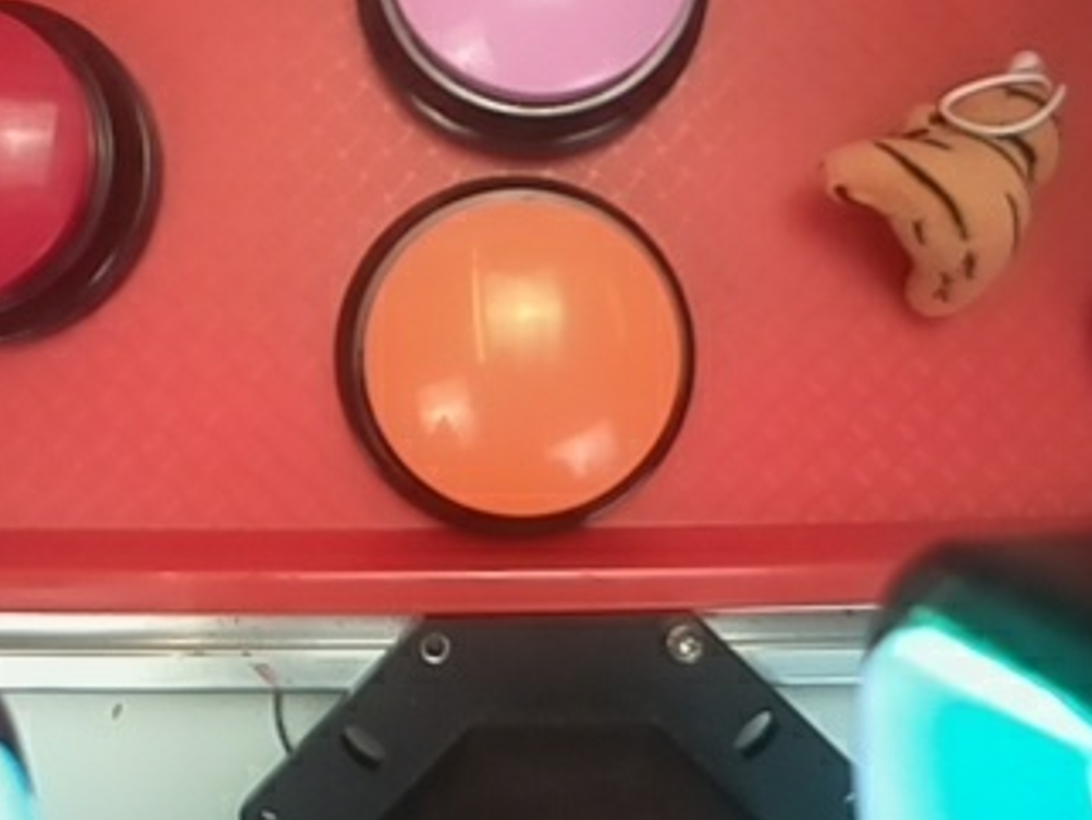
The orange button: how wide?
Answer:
The real width of the orange button is roughly 8.0 cm.
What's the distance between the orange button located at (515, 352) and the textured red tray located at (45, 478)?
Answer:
Taking depth into account, the orange button and the textured red tray are 12.5 cm apart.
